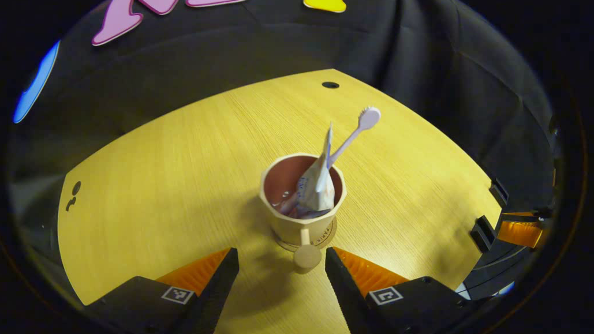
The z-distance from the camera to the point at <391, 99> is 471 millimetres.
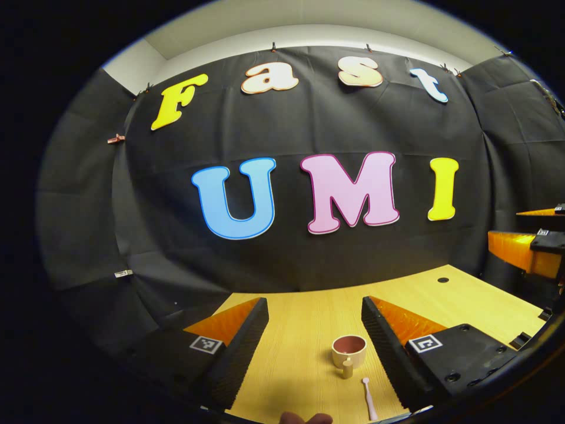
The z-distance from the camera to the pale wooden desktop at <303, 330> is 484 millimetres.
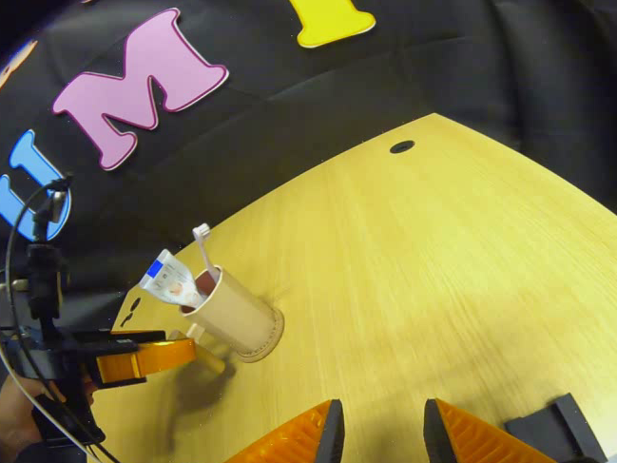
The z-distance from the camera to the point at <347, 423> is 218 millimetres.
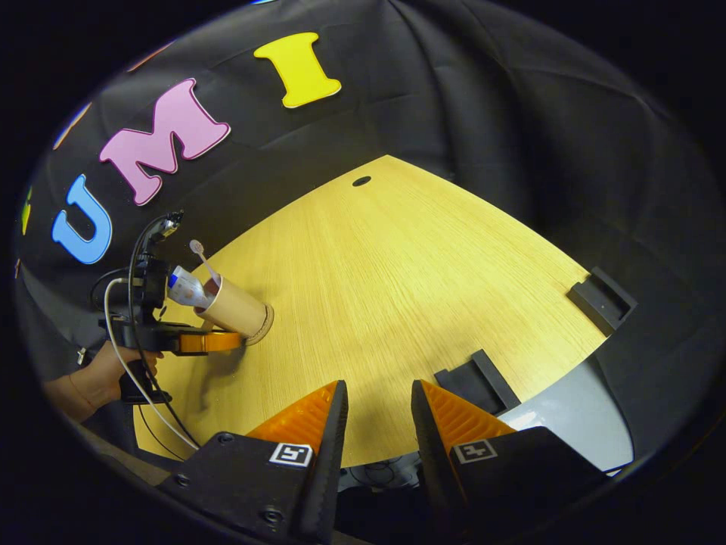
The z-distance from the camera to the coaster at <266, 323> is 372 millimetres.
